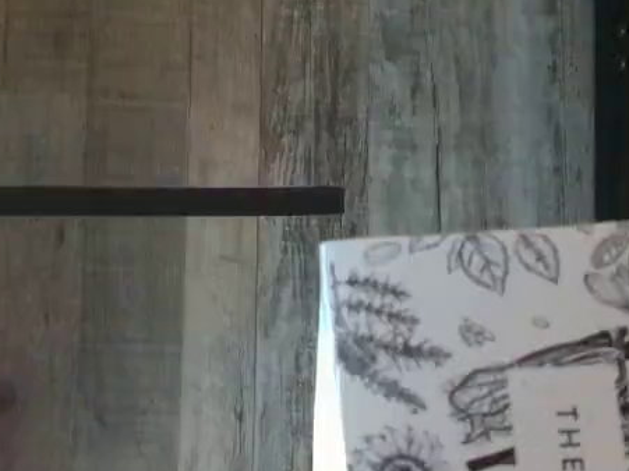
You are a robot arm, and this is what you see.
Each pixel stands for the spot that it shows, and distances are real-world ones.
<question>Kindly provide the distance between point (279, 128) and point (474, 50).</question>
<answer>Roughly 144 mm in a straight line.</answer>
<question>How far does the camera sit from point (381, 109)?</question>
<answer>Maybe 568 mm.</answer>
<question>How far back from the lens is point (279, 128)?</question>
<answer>Close to 561 mm.</answer>
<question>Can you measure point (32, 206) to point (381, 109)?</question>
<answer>Estimated: 236 mm.</answer>
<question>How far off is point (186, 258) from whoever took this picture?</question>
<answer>The depth is 543 mm.</answer>
